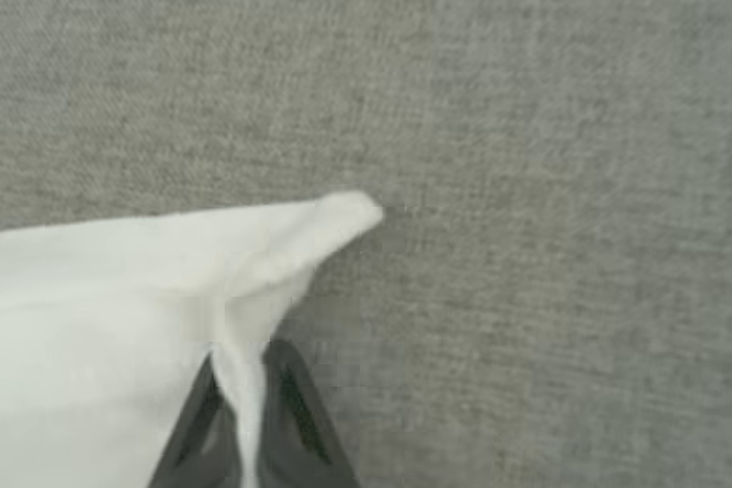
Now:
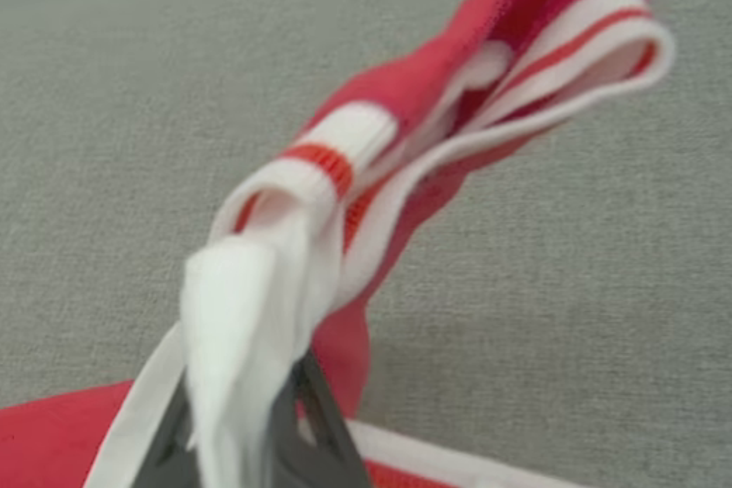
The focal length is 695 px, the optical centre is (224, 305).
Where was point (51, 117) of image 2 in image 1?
out of view
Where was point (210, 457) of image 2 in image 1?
moved
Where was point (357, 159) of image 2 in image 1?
moved
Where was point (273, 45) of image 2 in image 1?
out of view
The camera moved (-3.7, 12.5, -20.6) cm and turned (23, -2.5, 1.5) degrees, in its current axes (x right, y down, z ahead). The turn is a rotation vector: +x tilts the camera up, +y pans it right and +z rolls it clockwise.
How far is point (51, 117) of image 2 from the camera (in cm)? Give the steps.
In image 1: out of view, so can't triangulate
Depth by eye ≈ 35.9 cm
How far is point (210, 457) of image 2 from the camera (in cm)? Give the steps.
In image 1: it moved, so can't triangulate
Depth by eye ≈ 7.9 cm
